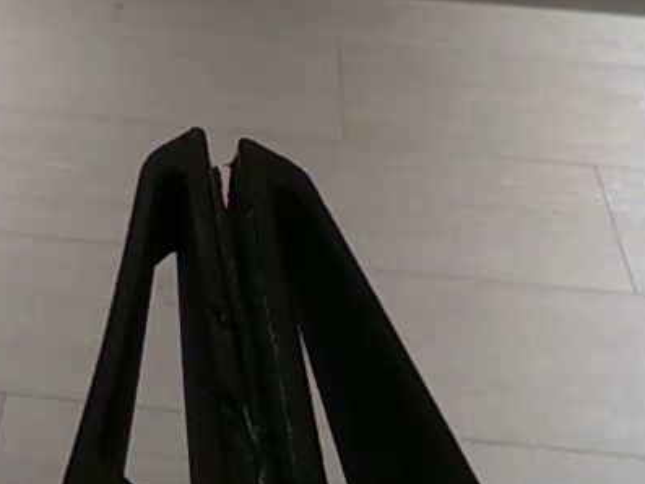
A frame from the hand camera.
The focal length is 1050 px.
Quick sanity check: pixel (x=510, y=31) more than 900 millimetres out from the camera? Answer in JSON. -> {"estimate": true}
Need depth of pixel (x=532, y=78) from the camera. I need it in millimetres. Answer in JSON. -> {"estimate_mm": 1351}
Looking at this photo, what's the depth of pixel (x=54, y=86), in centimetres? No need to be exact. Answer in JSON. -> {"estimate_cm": 121}
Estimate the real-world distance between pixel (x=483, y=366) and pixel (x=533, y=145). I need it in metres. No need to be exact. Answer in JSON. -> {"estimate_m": 0.35}
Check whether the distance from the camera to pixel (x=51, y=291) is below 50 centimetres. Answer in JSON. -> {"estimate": false}
